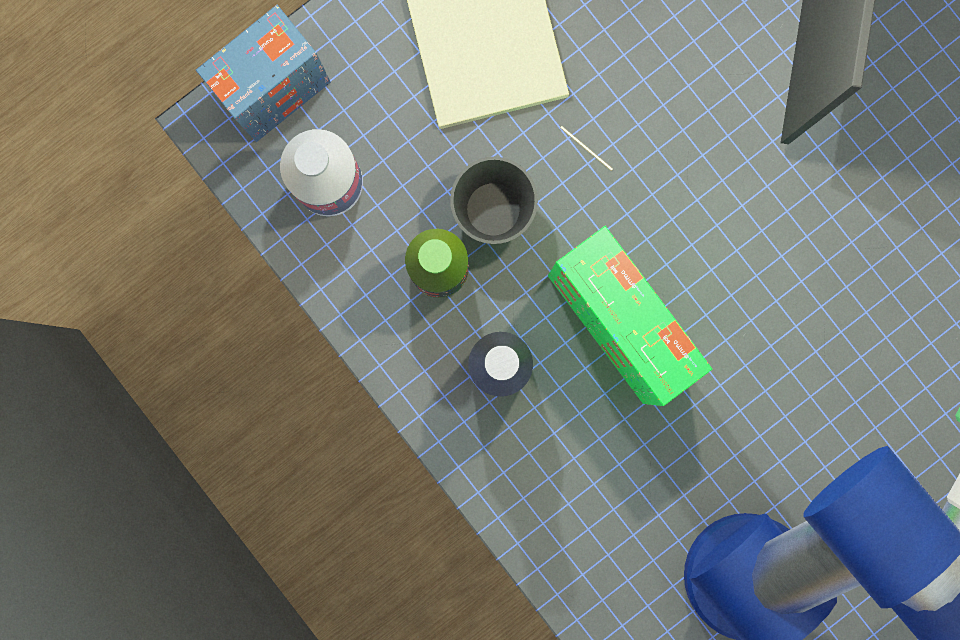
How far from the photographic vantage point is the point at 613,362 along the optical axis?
73.92 inches

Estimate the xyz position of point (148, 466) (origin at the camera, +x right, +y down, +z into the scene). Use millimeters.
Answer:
(-436, 193, 2502)

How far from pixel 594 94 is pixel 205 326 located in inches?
40.54

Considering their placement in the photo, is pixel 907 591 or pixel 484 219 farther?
pixel 484 219

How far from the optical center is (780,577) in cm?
168.9

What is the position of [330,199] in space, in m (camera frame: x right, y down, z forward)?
(-0.138, -0.112, 1.760)

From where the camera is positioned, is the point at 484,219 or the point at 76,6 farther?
the point at 76,6

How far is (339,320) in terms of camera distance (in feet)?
6.222

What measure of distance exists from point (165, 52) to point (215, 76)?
1.082 metres

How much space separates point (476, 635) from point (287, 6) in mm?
957

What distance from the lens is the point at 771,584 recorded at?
170.2cm

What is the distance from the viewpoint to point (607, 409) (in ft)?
6.213

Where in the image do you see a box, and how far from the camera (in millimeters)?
(265,73), 1733 millimeters

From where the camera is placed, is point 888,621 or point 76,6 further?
point 76,6

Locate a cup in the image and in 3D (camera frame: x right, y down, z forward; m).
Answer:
(494,200), at (0.014, -0.119, 1.897)

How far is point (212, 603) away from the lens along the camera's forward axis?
225.9cm

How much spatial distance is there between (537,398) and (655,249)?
0.190 meters

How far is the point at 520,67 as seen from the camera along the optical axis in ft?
6.182

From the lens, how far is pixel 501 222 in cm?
189.6
